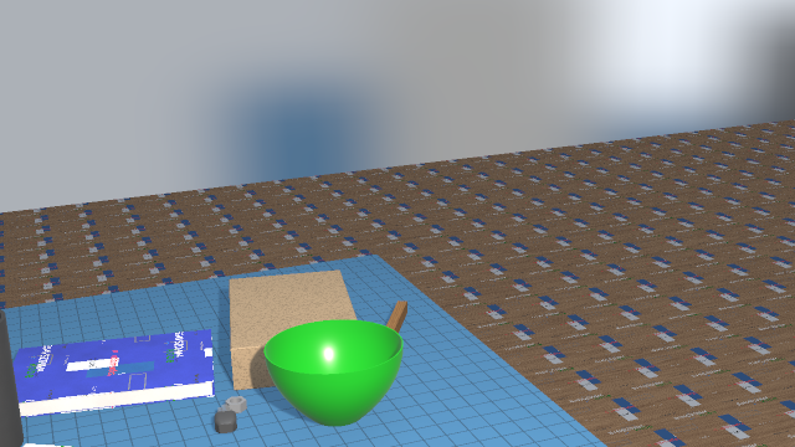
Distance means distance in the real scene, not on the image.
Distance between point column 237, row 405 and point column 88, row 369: 6 inches
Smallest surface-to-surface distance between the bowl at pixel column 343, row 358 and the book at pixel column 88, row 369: 3 inches
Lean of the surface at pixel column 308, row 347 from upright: 19 degrees
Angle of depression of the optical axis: 16 degrees
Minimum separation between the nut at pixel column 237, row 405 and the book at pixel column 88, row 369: 1 inch
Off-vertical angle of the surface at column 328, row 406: 30 degrees
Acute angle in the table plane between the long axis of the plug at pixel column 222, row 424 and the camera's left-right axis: 80 degrees
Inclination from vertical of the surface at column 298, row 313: 90 degrees
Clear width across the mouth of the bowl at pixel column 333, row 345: 5 inches
